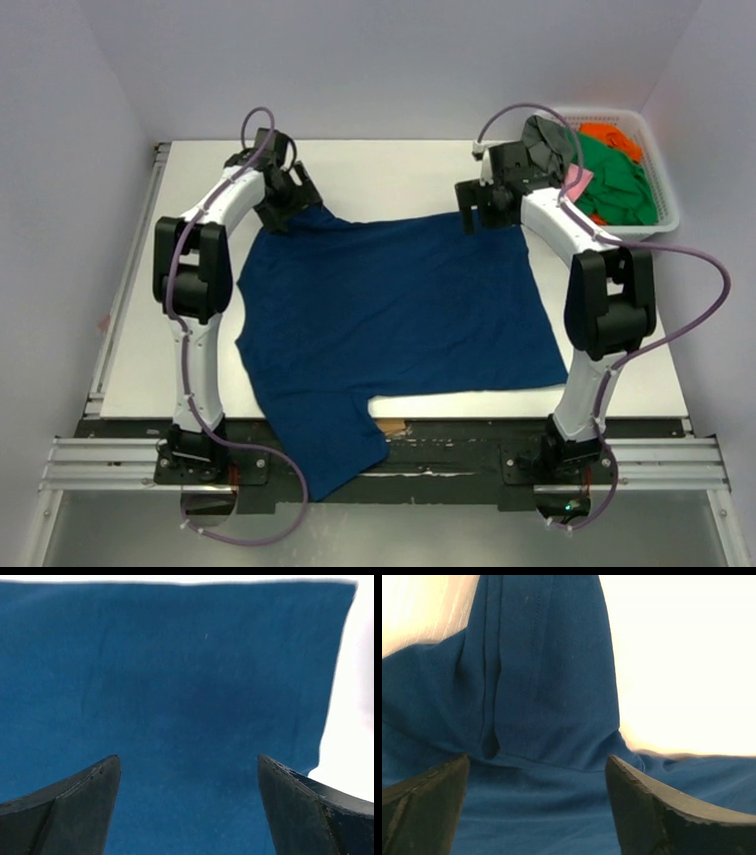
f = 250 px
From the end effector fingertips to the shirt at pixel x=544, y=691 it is 4.2 cm.
